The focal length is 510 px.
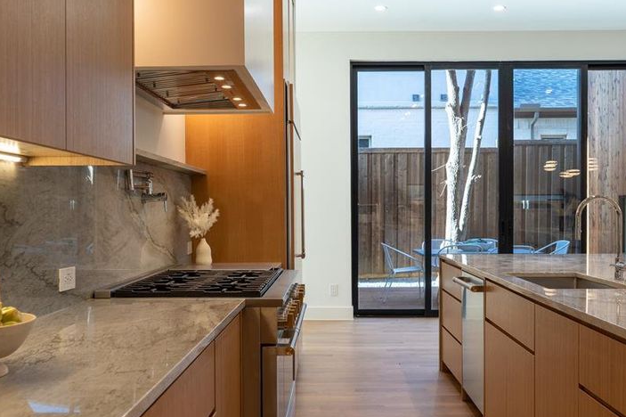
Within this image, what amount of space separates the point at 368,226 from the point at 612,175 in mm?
2770

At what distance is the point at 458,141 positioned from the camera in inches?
220

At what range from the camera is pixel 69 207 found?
1803mm

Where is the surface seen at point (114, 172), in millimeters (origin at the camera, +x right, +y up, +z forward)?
(-846, 153, 2191)

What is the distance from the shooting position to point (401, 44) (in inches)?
216

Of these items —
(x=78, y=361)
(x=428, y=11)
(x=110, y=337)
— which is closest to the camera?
(x=78, y=361)

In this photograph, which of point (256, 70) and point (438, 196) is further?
point (438, 196)

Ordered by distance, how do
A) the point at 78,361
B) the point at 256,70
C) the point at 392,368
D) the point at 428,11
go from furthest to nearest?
1. the point at 428,11
2. the point at 392,368
3. the point at 256,70
4. the point at 78,361

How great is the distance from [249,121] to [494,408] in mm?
2167

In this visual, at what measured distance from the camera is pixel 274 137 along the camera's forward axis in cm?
325

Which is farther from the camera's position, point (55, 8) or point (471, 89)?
point (471, 89)

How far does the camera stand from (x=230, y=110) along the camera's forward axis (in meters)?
2.67

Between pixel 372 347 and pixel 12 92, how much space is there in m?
3.77

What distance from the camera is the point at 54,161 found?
156 centimetres

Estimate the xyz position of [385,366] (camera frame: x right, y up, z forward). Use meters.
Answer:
(0.54, -1.19, 3.76)

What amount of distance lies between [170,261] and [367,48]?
11.7 ft

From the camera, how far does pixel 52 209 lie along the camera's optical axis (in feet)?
5.54

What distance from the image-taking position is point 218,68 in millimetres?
1913

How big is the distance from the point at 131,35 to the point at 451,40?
457 cm

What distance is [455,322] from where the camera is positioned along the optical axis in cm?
326

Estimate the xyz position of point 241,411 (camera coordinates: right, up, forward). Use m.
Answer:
(-0.26, -0.76, 1.87)

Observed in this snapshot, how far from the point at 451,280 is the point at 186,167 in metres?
1.85
